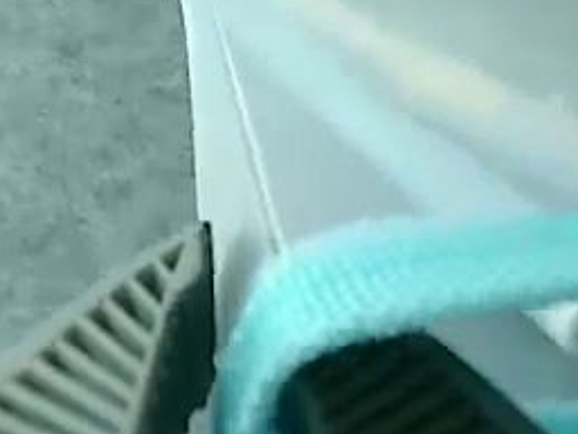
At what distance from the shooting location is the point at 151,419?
0.095 meters

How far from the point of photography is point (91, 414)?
93 millimetres

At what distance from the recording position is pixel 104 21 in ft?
0.871

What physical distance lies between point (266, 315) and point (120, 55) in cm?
17.4

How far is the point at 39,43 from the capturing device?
26.3cm

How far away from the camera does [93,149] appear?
25.0 centimetres

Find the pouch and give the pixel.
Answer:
[520, 73]

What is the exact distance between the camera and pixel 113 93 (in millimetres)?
257

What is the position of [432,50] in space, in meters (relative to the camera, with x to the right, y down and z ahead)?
(0.030, -0.035, 0.209)

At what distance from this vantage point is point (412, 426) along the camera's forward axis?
91 mm

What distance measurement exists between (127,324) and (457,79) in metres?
0.118

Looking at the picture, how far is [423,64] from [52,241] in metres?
0.097

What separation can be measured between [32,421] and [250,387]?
0.85 inches

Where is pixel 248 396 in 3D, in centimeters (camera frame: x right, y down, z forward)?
(-0.4, 1.8, 10.4)

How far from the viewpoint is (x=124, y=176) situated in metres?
0.247
